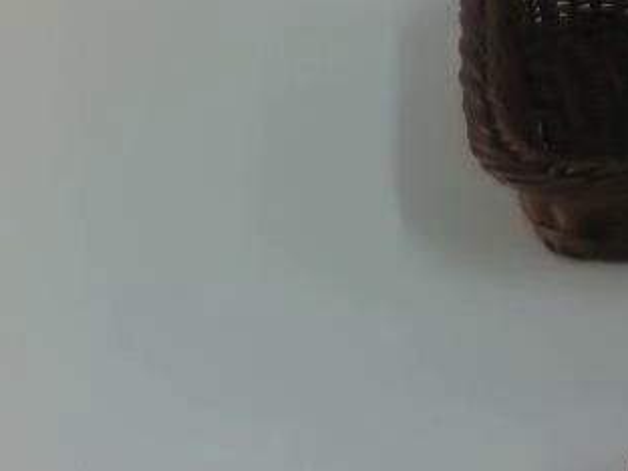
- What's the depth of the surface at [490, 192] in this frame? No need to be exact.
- 56 centimetres
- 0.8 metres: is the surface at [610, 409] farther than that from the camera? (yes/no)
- No
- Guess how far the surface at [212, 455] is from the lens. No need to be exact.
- 47 centimetres
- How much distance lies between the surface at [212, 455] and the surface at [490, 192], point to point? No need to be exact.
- 18 centimetres
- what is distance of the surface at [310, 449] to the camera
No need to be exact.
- 47 centimetres
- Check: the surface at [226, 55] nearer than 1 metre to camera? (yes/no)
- Yes
